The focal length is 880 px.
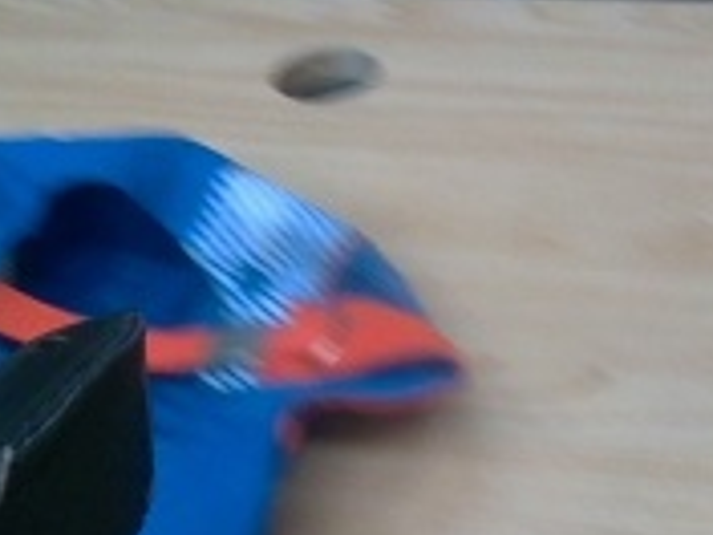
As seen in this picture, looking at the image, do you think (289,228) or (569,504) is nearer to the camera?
(569,504)

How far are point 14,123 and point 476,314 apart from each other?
251 mm

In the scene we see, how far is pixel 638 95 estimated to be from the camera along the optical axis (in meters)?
0.37

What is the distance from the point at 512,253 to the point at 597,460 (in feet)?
0.30

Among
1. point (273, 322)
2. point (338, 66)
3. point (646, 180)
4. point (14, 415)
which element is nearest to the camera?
point (14, 415)

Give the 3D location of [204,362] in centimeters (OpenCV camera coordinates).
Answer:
(-4.5, 2.9, 26.4)

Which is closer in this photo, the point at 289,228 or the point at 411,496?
the point at 411,496

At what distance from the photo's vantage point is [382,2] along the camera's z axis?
0.47 m

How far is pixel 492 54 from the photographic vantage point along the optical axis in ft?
1.36

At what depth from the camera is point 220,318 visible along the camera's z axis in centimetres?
27.8

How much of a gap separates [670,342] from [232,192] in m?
0.14

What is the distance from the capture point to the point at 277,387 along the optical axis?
9.57 inches

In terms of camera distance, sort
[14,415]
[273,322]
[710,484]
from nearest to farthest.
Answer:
[14,415]
[710,484]
[273,322]

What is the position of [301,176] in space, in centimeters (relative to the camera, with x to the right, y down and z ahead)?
(-2.1, -3.6, 35.8)

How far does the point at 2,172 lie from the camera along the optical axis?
0.949ft

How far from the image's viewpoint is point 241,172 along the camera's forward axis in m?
0.28

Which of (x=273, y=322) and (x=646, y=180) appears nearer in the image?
(x=273, y=322)

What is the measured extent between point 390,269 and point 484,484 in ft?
0.23

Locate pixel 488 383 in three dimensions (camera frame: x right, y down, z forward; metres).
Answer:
(0.040, 0.035, 0.263)

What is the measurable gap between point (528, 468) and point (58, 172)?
6.78 inches

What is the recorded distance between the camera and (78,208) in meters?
0.29

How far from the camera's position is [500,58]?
410 mm

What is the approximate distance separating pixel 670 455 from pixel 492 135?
169 millimetres
